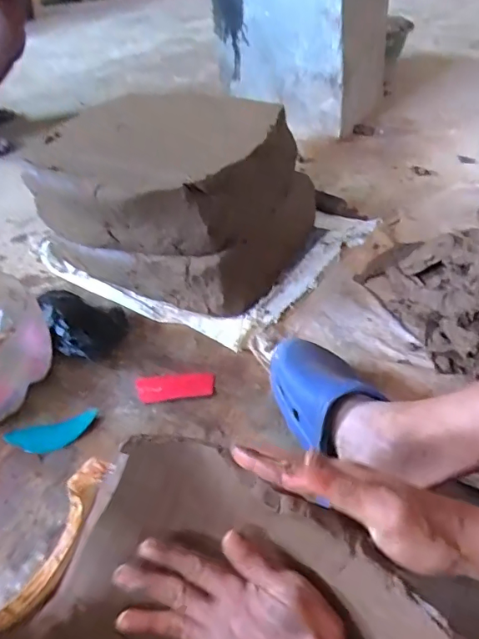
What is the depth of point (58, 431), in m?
0.641
